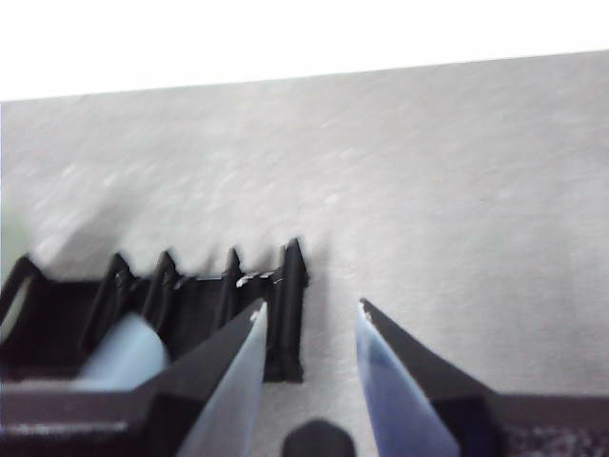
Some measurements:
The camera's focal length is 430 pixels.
Is the point at (276, 361) at a shallower depth than the point at (347, 233)? Answer yes or no.

yes

Is the point at (498, 233) at a shallower depth than the point at (386, 174)? Answer yes or no.

yes

What's the camera's distance to the point at (183, 189) in inches? Round it.

24 inches

How far does the point at (239, 230) lie from the point of view of this shot in inches? Round it.

22 inches

For this image, is the point at (474, 141) less than 10 inches away from the camera? Answer yes or no.

no

